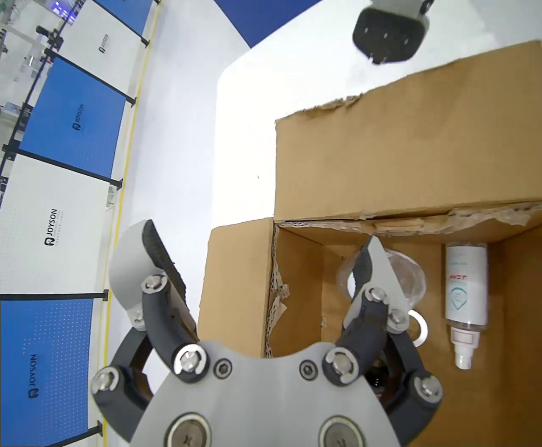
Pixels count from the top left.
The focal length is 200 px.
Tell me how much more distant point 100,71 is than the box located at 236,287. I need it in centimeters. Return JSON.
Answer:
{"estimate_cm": 215.7}
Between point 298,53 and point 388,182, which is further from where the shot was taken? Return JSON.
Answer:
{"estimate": "point 298,53"}
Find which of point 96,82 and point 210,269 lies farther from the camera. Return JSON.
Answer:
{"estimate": "point 96,82"}
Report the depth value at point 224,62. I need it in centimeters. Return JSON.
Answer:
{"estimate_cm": 183.1}
